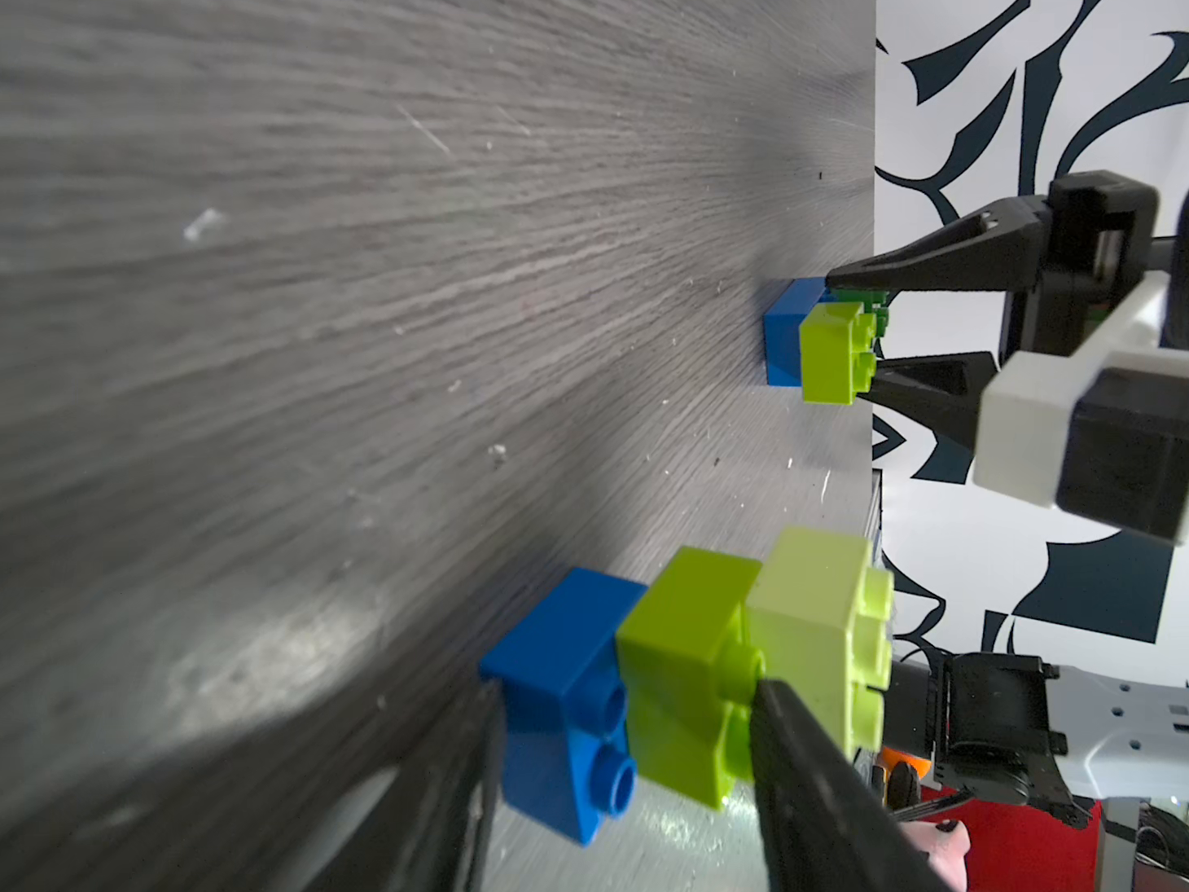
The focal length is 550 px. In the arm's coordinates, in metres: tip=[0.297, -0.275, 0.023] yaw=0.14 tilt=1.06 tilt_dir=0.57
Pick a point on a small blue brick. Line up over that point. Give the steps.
Small blue brick: at (568, 779)
Going straight down, the gripper lands at: (607, 718)
Error right in the picture ≈ -0.013 m
Error up in the picture ≈ -0.001 m
Picture right, in the arm's axes = (cos(yaw), sin(yaw)) = (cos(0.14), sin(0.14)) = (0.990, 0.140)
Picture up, in the arm's axes = (-sin(yaw), cos(yaw)) = (-0.140, 0.990)
Move = error right × picture right + error up × picture up = -0.013 × (0.990, 0.140) + (-0.001) × (-0.140, 0.990) = (-0.013, -0.003) m
Target = tip + move = (0.297, -0.275) + (-0.013, -0.003) = (0.284, -0.278) m
Distance to move = √((-0.013)² + (-0.003)²) = 0.013 m
Lined up before moving (within 0.02 m)? 0.013 < 0.02, so yes
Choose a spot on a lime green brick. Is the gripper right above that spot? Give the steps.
Lime green brick: at (692, 670)
Going straight down, the gripper lands at: (607, 718)
Error right in the picture ≈ -0.001 m
Error up in the picture ≈ 0.014 m
Picture right, in the arm's axes = (cos(yaw), sin(yaw)) = (cos(0.14), sin(0.14)) = (0.990, 0.140)
Picture up, in the arm's axes = (-sin(yaw), cos(yaw)) = (-0.140, 0.990)
Move = error right × picture right + error up × picture up = -0.001 × (0.990, 0.140) + 0.014 × (-0.140, 0.990) = (-0.003, 0.014) m
Target = tip + move = (0.297, -0.275) + (-0.003, 0.014) = (0.294, -0.261) m
Distance to move = √((-0.003)² + 0.014²) = 0.014 m
Lined up (within 0.02 m)? 0.014 < 0.02, so yes
